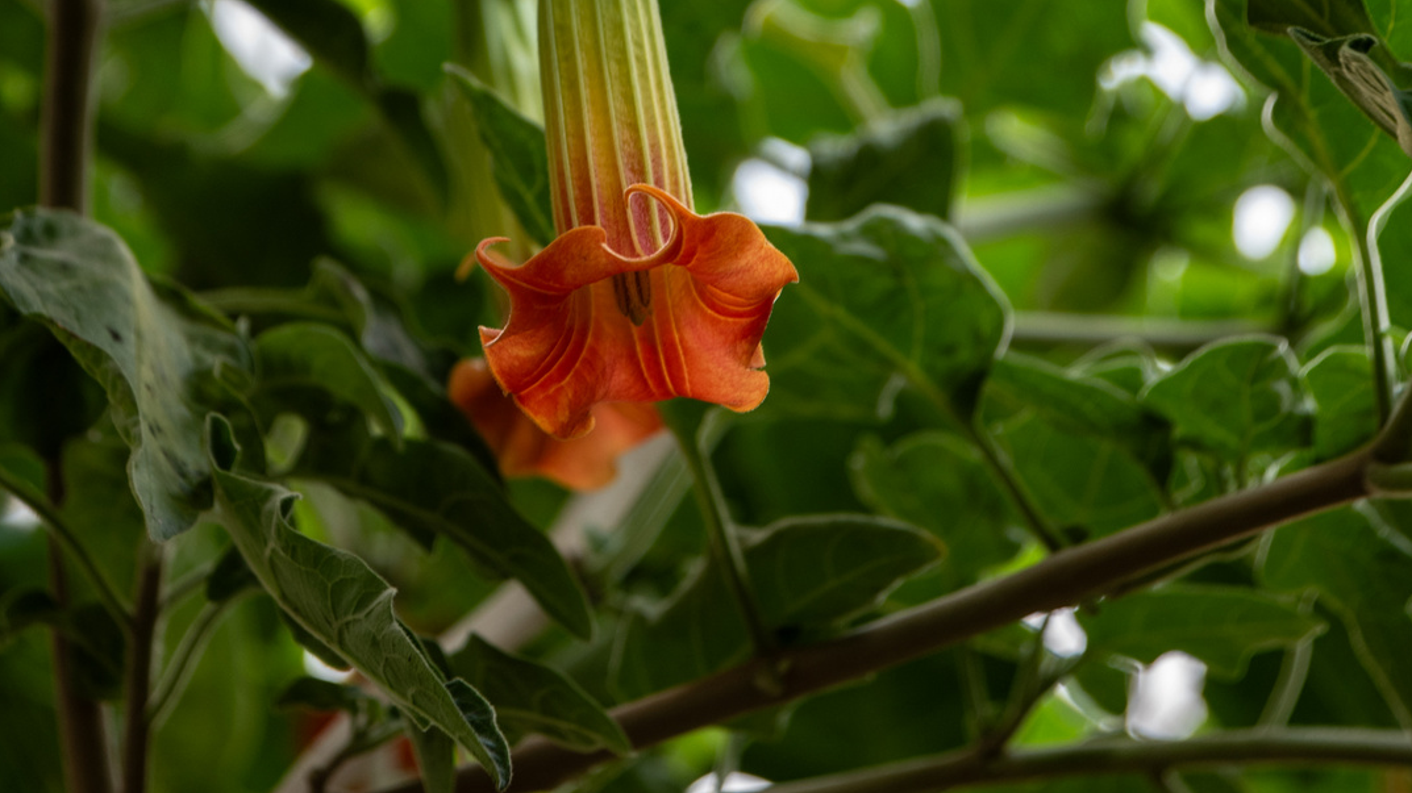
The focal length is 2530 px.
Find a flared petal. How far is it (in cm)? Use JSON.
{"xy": [637, 318], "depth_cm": 63.9}
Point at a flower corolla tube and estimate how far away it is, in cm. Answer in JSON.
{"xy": [620, 180], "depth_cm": 64.5}
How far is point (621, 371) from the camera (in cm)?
63.8
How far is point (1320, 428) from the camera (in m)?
0.73
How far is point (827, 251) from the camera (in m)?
0.75
